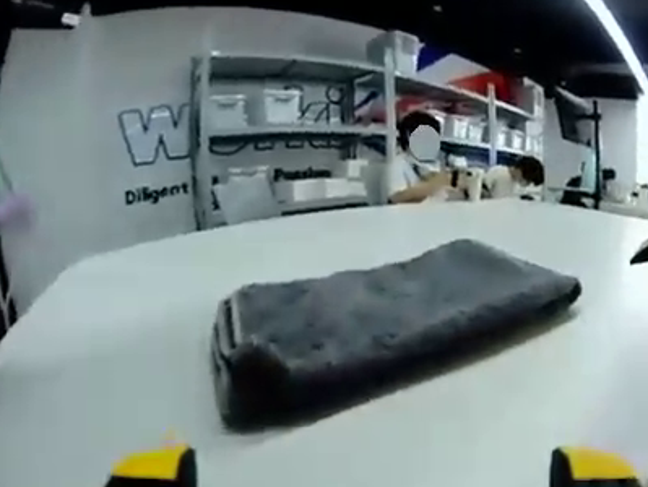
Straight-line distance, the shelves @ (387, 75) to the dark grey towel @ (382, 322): 2.857 m.
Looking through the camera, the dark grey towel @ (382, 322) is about 0.258 m away.
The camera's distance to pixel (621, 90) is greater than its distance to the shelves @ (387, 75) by 1.157 m.
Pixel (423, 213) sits 1.148 m from the camera.
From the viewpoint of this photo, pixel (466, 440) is 0.156 m away.
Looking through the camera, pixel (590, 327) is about 0.258 m away.
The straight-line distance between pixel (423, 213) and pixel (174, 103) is 2.248 m.
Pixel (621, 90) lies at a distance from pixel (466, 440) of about 6.742 m.
